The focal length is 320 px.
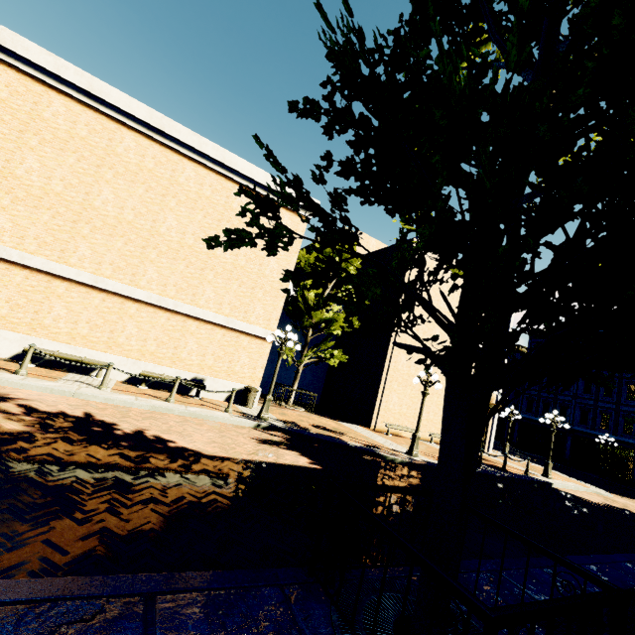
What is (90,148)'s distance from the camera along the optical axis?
11.8 meters

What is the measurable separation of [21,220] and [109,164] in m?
3.58

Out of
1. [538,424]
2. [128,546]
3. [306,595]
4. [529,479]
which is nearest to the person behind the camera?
[306,595]

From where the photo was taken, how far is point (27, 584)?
98.7 inches

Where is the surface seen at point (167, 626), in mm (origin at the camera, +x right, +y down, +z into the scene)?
(-1179, 2424, 2490)

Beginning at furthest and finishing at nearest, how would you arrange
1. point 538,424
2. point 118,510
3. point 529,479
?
point 538,424, point 529,479, point 118,510

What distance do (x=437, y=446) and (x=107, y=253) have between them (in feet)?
60.4

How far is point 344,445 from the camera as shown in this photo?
11.4 metres

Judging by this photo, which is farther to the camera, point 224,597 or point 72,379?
point 72,379

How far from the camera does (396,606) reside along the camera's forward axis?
3.44 metres

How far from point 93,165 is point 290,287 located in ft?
42.2

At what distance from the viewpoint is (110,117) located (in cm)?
1213

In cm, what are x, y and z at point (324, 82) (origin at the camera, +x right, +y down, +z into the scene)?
(8, -245, 331)

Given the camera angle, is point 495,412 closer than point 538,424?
Yes

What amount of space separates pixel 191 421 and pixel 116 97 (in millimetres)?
12311

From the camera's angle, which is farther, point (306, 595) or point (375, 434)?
point (375, 434)

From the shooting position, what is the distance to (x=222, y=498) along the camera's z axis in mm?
5160

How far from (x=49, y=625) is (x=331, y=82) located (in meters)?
5.16

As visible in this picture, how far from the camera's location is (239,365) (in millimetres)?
14172

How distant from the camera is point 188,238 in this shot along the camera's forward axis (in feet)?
43.7

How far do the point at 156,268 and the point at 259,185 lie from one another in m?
5.97

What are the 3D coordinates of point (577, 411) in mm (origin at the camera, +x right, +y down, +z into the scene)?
(25814, 9293, 31469)

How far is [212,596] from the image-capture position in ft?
9.53
